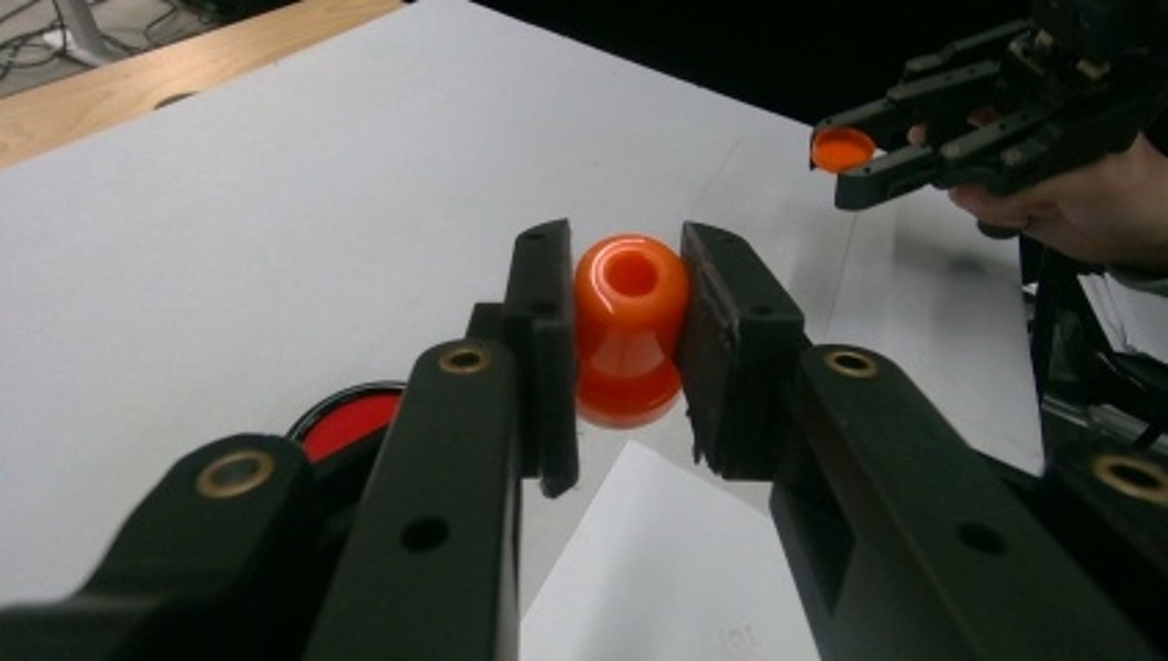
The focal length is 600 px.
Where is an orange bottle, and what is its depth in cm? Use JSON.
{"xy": [629, 331], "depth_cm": 9.6}
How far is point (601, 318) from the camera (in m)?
0.096
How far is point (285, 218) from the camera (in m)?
0.294
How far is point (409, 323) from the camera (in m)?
0.263
